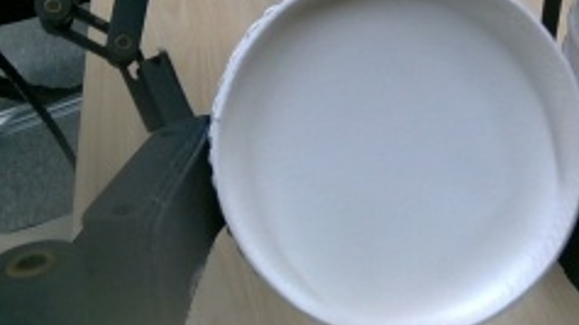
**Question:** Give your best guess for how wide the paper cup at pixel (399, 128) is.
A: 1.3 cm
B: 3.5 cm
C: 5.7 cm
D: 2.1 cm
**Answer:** C

